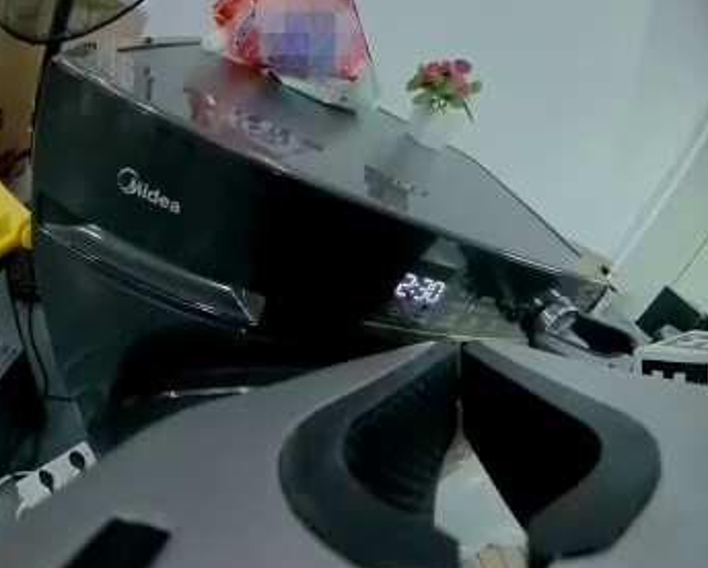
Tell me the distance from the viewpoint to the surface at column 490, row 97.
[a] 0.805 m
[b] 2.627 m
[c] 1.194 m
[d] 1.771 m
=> [a]
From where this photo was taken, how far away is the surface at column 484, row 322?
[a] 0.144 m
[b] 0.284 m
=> [b]
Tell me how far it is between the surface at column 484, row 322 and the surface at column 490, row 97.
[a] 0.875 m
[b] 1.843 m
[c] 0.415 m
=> [a]
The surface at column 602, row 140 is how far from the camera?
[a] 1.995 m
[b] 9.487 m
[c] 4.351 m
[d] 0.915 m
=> [d]
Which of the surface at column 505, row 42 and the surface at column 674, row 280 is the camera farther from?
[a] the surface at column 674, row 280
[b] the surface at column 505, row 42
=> [a]
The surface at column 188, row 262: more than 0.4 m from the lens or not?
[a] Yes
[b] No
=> [b]
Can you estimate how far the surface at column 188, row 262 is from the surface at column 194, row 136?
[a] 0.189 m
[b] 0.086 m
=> [b]
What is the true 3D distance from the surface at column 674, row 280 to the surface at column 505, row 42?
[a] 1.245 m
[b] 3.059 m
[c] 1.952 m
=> [b]
